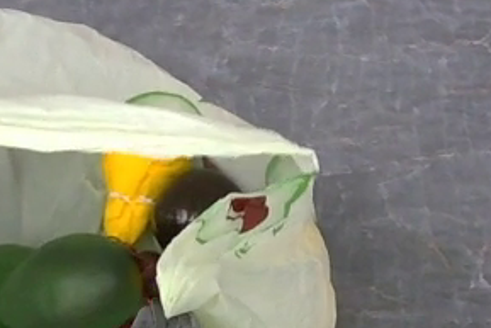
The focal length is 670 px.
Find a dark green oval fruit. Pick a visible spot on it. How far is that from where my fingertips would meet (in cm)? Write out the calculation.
Where the fingertips would meet: at (168, 324), depth: about 14.9 cm
Dark green oval fruit: at (75, 289), depth: about 35.0 cm
Forward = object depth - fingertip depth = 35.0 - 14.9 = 20.1 cm
Right of the fingertips: about -5.1 cm
Down from the fingertips: about 1.0 cm
Total distance = sqrt(forward^2 + right^2 + down^2) = sqrt(20.1^2 + (-5.1)^2 + 1.0^2) = 20.8 cm
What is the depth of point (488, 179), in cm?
43.2
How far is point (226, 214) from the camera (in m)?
0.18
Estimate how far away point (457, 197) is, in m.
0.43
